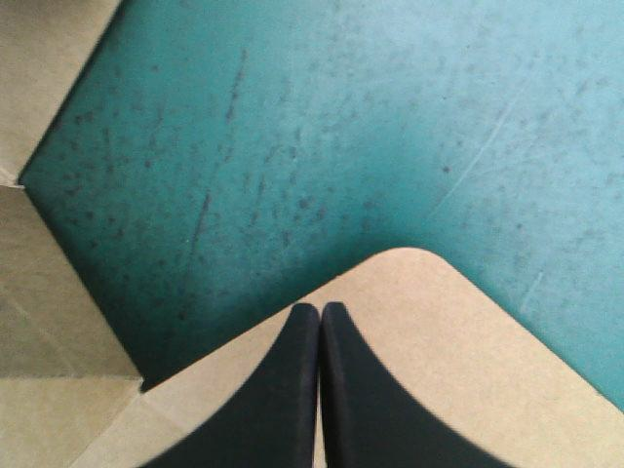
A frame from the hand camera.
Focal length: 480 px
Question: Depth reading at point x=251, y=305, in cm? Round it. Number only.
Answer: 18

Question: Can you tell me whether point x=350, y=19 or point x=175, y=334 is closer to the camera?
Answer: point x=350, y=19

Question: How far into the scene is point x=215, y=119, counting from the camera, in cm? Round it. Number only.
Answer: 17

